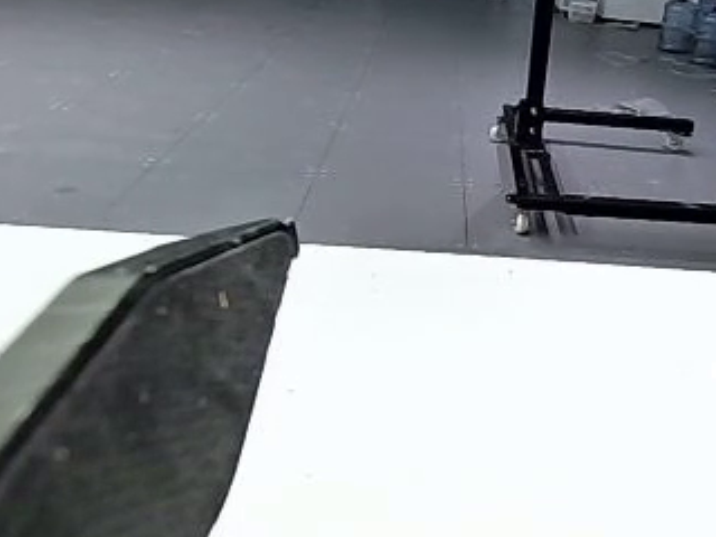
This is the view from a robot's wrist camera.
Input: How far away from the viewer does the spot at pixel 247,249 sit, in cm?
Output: I'd say 9.0 centimetres.
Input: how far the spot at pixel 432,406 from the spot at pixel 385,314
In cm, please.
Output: Just about 7.1 centimetres.
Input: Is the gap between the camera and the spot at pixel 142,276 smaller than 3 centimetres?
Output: no
